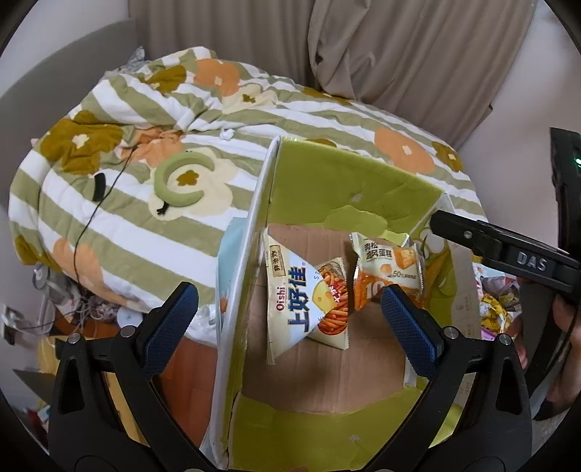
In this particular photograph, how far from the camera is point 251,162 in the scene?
61.3cm

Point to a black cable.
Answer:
(99, 188)

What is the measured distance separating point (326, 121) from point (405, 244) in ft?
2.094

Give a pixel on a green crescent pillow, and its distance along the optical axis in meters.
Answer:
[163, 180], 0.529 meters

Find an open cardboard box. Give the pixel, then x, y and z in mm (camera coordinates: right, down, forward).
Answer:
(327, 174), at (44, -58, 256)

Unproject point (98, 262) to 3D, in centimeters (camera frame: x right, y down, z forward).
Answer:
(-47.4, 9.5, 39.8)

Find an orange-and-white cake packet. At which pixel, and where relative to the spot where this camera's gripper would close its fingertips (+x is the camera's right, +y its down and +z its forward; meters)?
[389,269], offset (0.118, 0.019, 0.113)

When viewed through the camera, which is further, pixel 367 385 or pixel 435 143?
pixel 435 143

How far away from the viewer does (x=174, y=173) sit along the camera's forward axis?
1.821 feet

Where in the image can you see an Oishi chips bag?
(305, 301)

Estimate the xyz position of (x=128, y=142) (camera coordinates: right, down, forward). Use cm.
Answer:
(-50.5, -25.4, 53.3)

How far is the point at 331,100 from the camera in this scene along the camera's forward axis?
2.960 ft

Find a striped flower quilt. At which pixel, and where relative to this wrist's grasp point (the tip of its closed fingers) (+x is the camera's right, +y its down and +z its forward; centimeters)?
(145, 153), offset (-44.3, -25.3, 43.0)

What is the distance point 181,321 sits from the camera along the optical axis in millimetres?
87

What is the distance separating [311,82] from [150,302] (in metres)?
1.158

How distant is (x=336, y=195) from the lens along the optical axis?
0.280 m

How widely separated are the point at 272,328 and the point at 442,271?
22.9cm

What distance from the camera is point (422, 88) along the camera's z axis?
0.926m

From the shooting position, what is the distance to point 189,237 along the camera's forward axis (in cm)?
48.3

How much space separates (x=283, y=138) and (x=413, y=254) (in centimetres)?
22.0

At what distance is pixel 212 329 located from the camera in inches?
16.01

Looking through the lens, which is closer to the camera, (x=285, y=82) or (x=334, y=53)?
(x=334, y=53)

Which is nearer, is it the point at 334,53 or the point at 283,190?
the point at 283,190
